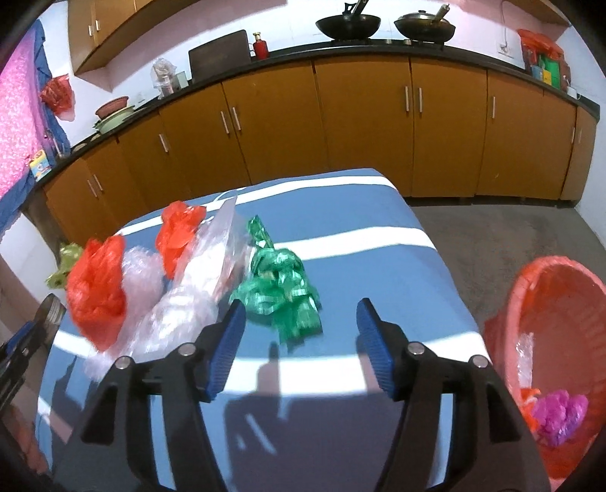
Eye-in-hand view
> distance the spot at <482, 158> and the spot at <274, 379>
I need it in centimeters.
119.7
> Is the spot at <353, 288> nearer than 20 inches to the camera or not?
yes
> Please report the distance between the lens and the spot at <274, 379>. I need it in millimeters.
146
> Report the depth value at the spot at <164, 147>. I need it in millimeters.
954
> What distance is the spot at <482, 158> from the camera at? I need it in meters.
0.790
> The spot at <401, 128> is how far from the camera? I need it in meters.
0.802
